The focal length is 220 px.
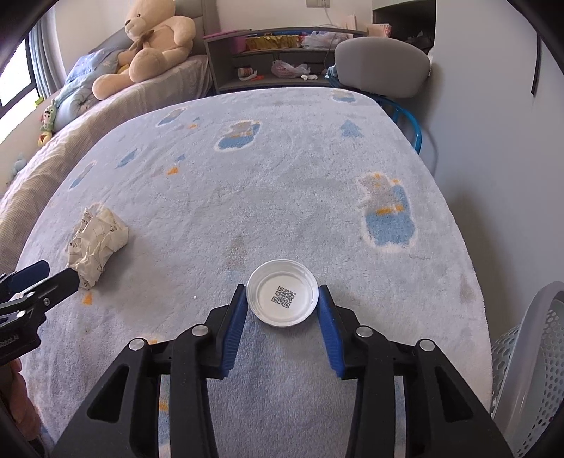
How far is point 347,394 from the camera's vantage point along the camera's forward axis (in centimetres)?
9.2

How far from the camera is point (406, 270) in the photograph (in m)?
0.134

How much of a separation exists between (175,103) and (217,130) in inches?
35.32

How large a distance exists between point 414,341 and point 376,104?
15.50 inches

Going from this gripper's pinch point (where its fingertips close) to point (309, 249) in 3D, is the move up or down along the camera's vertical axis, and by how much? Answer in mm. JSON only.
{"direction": "up", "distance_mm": 27}

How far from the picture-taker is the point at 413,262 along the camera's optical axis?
0.136m

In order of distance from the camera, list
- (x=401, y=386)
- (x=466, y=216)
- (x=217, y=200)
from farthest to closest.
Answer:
(x=466, y=216)
(x=217, y=200)
(x=401, y=386)

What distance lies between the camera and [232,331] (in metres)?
0.081

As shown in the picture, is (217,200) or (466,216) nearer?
(217,200)

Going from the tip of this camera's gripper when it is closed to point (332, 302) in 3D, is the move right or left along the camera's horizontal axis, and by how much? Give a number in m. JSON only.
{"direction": "right", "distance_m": 0.023}

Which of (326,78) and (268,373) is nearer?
(268,373)

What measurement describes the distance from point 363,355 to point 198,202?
178 millimetres

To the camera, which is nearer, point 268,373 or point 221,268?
point 268,373

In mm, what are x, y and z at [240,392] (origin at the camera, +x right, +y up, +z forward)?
(-23, -88, 97)

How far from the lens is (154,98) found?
0.706 metres

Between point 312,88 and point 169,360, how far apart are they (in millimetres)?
485

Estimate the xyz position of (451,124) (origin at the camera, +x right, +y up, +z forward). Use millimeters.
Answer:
(528, 350, 452)

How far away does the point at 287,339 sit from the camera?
0.115m

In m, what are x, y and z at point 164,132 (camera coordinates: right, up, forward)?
(-0.206, 0.180, 0.307)

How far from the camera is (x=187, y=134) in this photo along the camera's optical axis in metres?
0.285

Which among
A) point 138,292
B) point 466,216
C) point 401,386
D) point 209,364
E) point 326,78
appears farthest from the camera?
point 326,78

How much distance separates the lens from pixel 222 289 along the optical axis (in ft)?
0.450

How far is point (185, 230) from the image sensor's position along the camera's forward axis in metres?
0.170

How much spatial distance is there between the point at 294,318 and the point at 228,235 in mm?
82

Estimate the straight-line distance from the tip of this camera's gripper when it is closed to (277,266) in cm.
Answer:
1.9

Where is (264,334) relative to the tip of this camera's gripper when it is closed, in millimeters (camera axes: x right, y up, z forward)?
(-12, -21, -11)

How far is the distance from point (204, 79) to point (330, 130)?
4.220 feet
